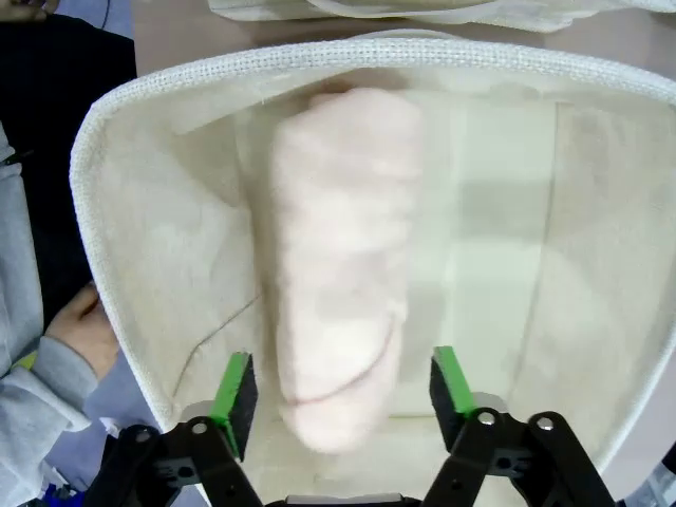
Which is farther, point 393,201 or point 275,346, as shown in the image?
point 275,346

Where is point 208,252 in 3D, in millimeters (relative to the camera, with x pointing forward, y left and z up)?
(188, 65, 3)

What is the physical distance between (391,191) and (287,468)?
224 millimetres

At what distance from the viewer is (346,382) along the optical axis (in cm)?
20.8

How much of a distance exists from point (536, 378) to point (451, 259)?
11.7 centimetres

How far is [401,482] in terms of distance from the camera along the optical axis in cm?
25.5

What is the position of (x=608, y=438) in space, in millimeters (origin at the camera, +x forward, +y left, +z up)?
(144, -138, -91)

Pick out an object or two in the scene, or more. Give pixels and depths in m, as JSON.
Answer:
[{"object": "pale pink terry-cloth roll", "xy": [340, 243], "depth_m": 0.182}]

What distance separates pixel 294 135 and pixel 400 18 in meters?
0.091

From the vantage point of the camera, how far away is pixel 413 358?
0.280 metres

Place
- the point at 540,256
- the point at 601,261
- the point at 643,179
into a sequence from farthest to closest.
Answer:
the point at 540,256 > the point at 601,261 > the point at 643,179

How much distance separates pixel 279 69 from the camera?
0.084m

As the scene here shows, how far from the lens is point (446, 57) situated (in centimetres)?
7.8

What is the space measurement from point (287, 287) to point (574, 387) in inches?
7.23

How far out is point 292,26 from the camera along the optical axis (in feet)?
0.617

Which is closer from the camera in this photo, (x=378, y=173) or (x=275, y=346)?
(x=378, y=173)

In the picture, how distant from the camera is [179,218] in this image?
0.158 meters

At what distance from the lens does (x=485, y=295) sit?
25.2 cm
